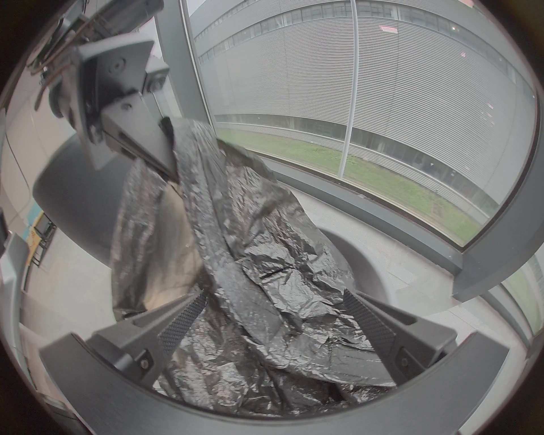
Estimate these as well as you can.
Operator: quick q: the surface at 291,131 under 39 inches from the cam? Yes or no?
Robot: Yes
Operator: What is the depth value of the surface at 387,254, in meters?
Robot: Approx. 0.353 meters
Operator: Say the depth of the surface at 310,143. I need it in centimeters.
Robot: Approx. 49.3 centimeters
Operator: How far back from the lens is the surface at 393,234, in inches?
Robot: Approx. 14.7 inches
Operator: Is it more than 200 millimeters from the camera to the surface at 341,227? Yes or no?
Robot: Yes
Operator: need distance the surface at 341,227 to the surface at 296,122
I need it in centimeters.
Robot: Approx. 40.0 centimeters
